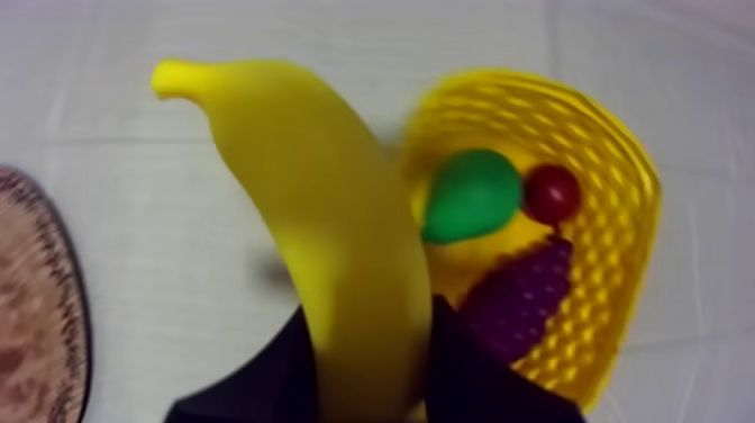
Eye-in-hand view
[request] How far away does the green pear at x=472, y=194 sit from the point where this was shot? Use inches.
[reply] 11.1 in
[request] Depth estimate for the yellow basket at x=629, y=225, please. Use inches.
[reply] 10.7 in
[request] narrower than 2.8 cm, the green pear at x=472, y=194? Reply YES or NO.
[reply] NO
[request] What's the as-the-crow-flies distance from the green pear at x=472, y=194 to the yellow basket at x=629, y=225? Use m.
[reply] 0.115 m
